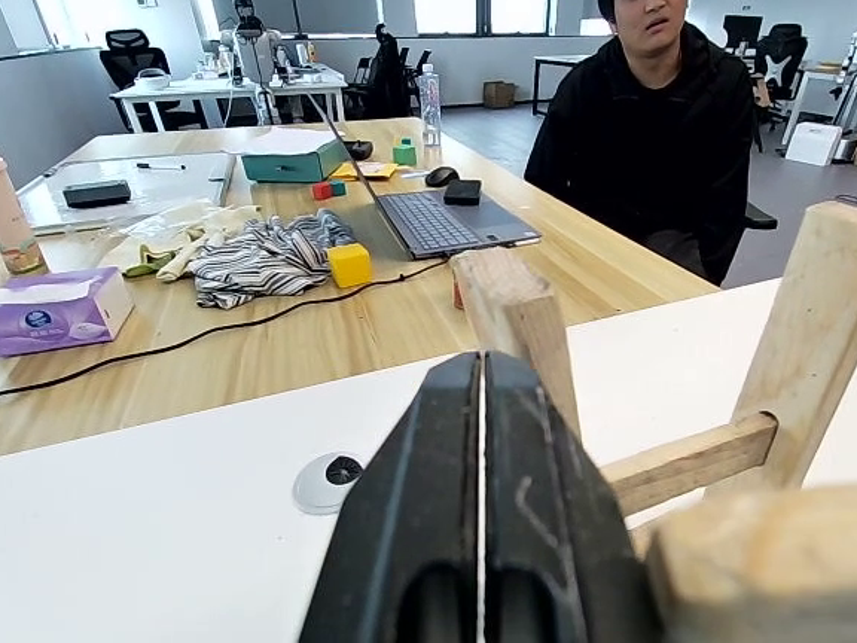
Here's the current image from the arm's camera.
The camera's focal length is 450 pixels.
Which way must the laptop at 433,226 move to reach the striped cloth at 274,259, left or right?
left
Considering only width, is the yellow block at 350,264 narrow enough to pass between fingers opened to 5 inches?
yes
